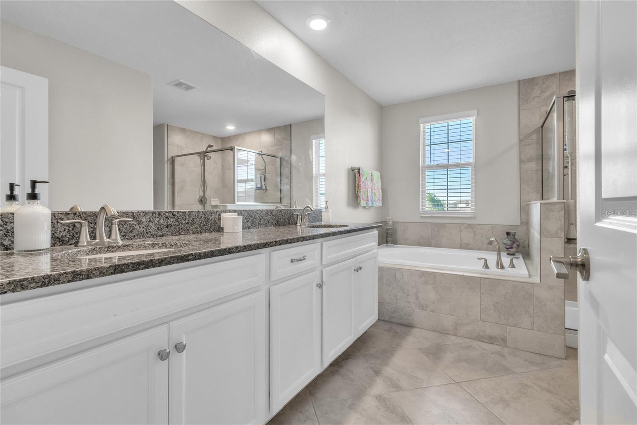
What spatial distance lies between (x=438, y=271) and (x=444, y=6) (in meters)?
2.08

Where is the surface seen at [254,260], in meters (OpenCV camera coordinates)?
(-0.27, 0.20, 1.27)

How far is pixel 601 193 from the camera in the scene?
21.4 inches

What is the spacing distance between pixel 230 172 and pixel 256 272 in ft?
2.88

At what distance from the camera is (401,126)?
416 cm

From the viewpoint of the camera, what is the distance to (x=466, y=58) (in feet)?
9.60

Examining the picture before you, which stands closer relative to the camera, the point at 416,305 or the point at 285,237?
the point at 285,237

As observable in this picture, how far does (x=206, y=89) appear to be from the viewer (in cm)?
185

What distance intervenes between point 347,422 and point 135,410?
1.10 m

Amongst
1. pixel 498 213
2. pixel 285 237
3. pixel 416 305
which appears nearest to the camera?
pixel 285 237

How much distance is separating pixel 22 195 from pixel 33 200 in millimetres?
140

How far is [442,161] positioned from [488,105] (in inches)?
31.0

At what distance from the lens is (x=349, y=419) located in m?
1.60

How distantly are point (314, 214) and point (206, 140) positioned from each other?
1244mm

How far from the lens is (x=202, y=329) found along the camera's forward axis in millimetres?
1044

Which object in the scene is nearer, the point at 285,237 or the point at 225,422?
the point at 225,422

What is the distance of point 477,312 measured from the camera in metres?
2.58

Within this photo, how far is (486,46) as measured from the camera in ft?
8.95

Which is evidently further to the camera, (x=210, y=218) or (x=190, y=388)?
(x=210, y=218)

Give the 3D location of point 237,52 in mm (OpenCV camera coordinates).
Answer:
(-530, -1041, 2006)

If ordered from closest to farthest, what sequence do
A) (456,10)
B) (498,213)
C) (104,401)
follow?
(104,401)
(456,10)
(498,213)

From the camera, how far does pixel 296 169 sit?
257cm

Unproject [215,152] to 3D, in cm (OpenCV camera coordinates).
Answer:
(-61, -36, 183)
